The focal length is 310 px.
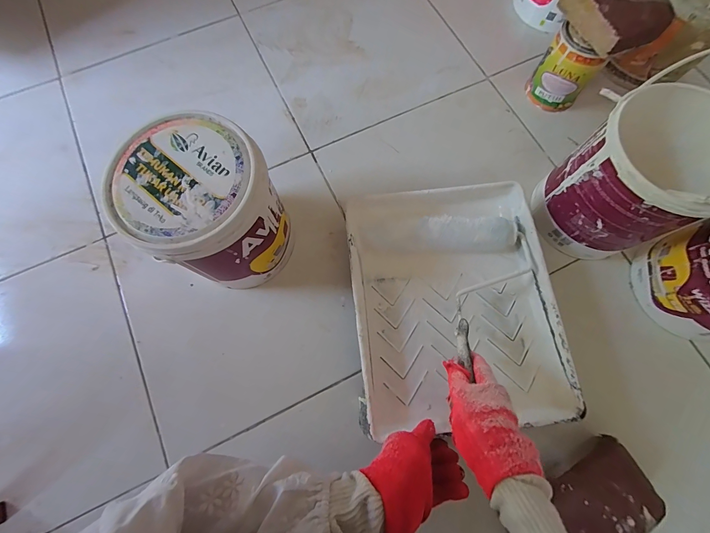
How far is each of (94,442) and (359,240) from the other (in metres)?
0.50

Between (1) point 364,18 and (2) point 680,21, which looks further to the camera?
(1) point 364,18

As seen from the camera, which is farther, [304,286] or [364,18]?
[364,18]

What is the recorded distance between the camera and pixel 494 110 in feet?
2.02

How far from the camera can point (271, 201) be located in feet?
1.33

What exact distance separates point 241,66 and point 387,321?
62.5 cm

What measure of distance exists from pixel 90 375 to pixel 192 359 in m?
0.17

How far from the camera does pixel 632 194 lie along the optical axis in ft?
1.24

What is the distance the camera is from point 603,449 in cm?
41.6

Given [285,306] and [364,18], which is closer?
[285,306]

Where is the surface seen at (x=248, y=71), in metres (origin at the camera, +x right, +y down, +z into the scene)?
(-0.228, -0.416, 0.661)

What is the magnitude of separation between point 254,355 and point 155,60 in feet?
2.20

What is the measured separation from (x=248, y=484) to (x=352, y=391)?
0.717 feet

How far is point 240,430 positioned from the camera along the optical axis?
469 millimetres

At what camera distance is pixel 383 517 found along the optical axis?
0.943ft

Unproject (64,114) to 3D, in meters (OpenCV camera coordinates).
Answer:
(-0.582, -0.304, 0.620)

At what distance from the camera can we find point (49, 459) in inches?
17.93

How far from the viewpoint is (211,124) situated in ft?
1.21

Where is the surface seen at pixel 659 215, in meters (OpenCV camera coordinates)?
(0.373, -0.062, 0.378)

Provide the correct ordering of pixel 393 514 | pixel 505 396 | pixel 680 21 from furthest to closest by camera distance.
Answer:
pixel 680 21
pixel 505 396
pixel 393 514

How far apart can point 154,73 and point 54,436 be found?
70.7 centimetres

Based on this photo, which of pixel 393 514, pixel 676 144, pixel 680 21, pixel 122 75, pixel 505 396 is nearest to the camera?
pixel 393 514

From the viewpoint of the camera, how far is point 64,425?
474 millimetres
